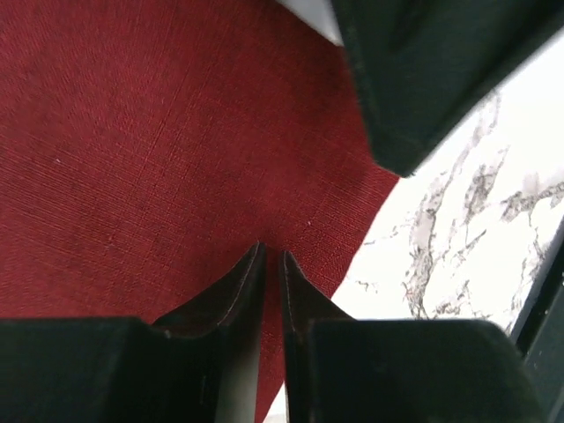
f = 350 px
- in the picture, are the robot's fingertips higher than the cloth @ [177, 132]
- No.
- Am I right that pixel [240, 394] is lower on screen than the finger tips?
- Yes.
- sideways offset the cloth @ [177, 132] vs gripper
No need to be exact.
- It's 0.04 metres left.
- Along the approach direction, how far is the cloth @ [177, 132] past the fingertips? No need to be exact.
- Estimated 0.03 metres.
